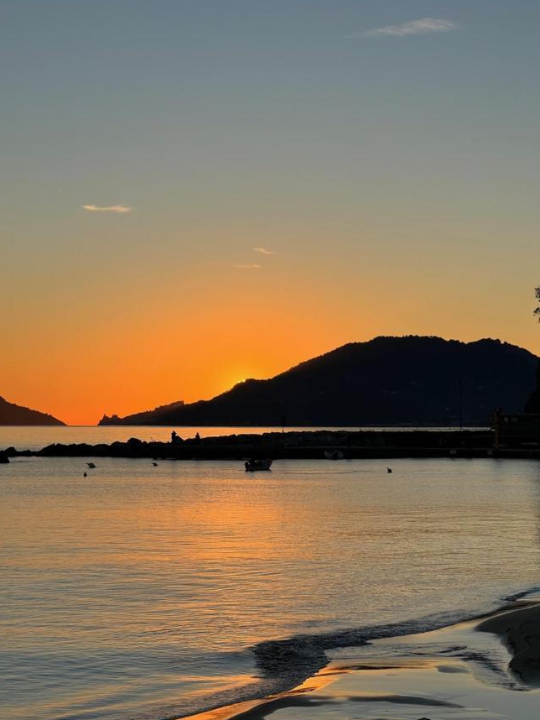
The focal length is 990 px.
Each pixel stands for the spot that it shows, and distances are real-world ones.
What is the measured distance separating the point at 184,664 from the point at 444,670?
5918 millimetres

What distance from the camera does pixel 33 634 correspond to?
84.4 feet

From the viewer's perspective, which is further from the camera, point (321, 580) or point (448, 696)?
point (321, 580)

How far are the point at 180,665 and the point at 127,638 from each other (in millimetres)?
3287

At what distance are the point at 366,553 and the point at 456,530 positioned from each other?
39.6ft

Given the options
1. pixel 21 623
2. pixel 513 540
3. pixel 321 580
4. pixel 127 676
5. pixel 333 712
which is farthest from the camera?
pixel 513 540

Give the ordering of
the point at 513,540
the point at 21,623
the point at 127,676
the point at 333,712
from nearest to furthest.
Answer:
the point at 333,712 < the point at 127,676 < the point at 21,623 < the point at 513,540

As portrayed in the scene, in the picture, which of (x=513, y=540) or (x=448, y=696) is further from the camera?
(x=513, y=540)

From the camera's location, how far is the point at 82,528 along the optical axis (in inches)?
2318

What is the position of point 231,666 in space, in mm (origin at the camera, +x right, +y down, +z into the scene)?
(-877, 6899, 22293)

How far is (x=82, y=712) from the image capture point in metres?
18.5

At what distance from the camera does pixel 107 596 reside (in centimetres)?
3200

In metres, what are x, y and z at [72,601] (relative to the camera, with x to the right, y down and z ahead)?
(-6.19, 7.56, 31.05)

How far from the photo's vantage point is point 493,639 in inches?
940

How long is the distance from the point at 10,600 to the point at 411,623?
1286 cm

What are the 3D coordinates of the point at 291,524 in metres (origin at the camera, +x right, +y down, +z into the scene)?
(1.32, 10.18, 61.12)

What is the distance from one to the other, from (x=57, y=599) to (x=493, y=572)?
16105mm

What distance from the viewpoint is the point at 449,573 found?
3690cm

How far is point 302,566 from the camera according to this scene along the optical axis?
131 ft

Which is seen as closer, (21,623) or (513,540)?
(21,623)

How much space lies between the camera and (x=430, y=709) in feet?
56.1

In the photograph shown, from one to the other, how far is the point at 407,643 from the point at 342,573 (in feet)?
44.5

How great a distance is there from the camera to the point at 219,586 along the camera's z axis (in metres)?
33.7
